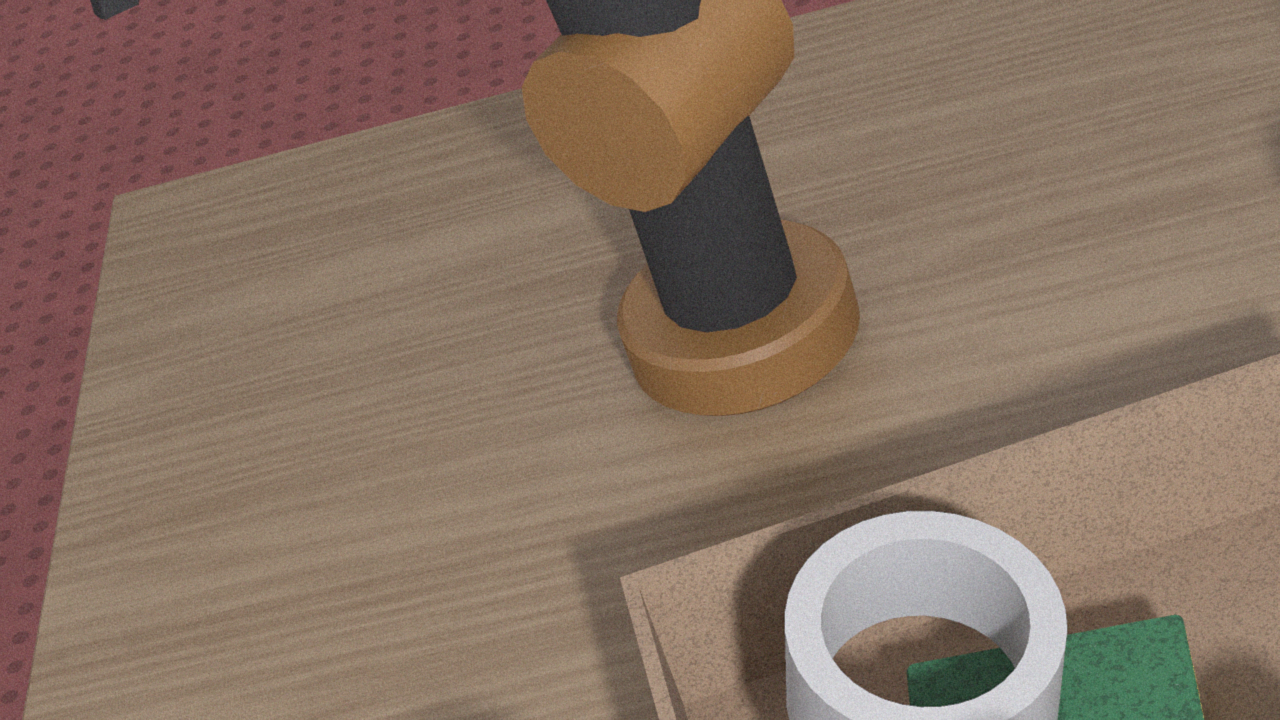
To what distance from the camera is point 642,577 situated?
1121 mm

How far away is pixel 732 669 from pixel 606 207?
14.86 inches

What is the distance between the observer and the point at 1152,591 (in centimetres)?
114.0

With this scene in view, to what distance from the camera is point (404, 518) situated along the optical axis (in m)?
1.31

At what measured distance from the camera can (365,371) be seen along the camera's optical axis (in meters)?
1.41

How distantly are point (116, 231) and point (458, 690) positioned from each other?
47.8 cm

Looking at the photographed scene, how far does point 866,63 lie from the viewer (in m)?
1.50

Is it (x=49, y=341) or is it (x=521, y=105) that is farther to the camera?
(x=49, y=341)

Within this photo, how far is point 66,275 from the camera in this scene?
3.11 m

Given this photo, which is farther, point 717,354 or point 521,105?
point 521,105

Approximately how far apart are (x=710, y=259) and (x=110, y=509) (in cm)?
33.5

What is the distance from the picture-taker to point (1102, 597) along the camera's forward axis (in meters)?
1.15

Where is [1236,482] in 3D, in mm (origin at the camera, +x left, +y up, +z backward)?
(-245, -50, -1148)

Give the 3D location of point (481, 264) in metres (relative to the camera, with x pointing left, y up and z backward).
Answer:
(0.083, 0.050, -1.458)

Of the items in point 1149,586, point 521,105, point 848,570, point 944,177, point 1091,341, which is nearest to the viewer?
point 848,570

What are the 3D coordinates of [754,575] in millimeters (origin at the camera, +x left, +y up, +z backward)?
(-46, -87, -1129)

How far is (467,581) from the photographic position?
4.158 feet

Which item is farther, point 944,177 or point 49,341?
point 49,341

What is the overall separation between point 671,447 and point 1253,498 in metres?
0.28

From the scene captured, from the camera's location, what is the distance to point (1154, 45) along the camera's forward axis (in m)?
1.44

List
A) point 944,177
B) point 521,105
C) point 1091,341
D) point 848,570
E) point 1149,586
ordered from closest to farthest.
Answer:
point 848,570, point 1149,586, point 1091,341, point 944,177, point 521,105

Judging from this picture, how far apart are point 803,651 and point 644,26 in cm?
31.8

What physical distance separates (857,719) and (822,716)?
1.9 centimetres
